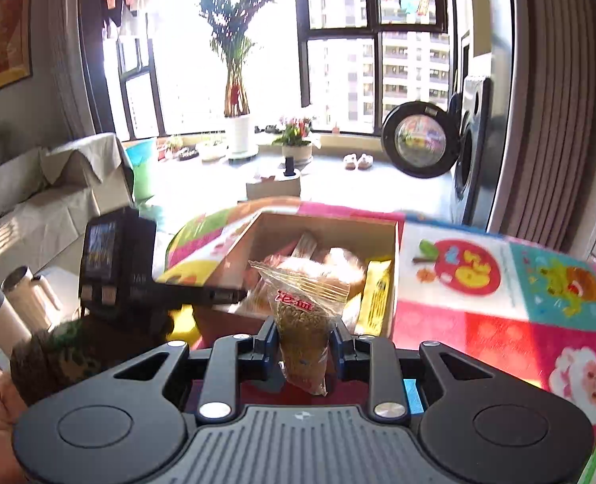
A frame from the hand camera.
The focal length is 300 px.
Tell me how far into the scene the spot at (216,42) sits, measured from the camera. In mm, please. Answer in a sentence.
In this image, the depth of the spot at (216,42) is roughly 2266 millimetres.
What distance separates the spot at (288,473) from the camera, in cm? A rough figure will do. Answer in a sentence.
In camera coordinates, the spot at (288,473) has a depth of 4 centimetres.
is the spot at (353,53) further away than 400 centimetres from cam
nope
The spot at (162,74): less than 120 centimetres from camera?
nope
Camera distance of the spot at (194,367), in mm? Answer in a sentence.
The z-distance from the camera to the spot at (194,367) is 83 millimetres.
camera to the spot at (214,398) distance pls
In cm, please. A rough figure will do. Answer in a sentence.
From the lens, the spot at (214,398) is about 6 centimetres away.
